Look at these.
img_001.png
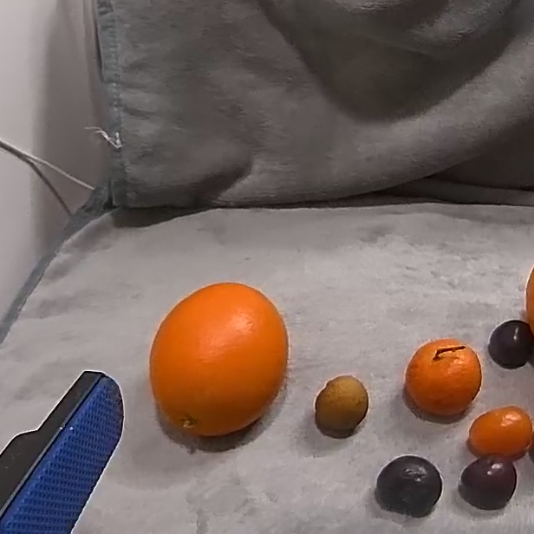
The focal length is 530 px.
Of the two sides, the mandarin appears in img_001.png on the right.
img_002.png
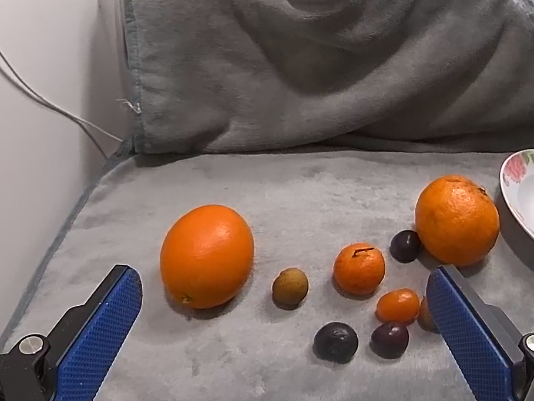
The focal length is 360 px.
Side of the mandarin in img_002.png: right.
